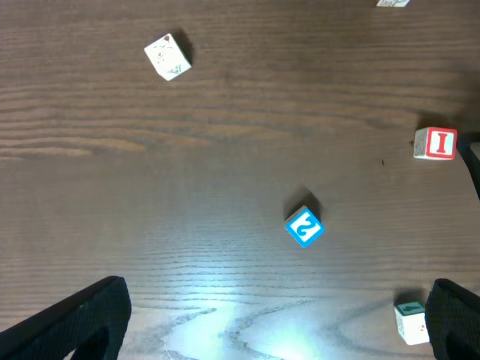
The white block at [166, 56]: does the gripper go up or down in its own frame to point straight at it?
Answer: up
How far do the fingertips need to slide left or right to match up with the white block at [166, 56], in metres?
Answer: left: 0.107 m
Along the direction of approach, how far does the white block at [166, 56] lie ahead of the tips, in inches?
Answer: 10.6 in
